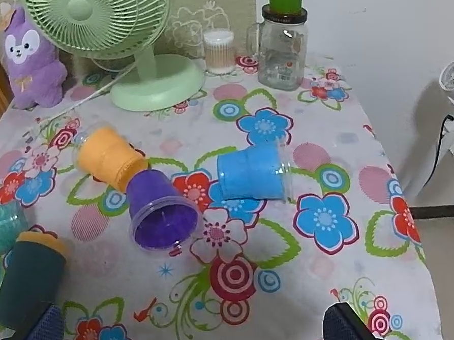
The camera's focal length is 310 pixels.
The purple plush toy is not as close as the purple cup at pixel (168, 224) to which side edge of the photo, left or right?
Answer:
Right
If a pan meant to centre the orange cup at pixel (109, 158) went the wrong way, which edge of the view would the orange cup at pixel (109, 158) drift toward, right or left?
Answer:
Left
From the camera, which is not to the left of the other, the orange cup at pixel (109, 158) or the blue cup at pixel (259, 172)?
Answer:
The blue cup
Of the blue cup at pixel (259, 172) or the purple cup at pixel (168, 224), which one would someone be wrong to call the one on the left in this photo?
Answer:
The blue cup
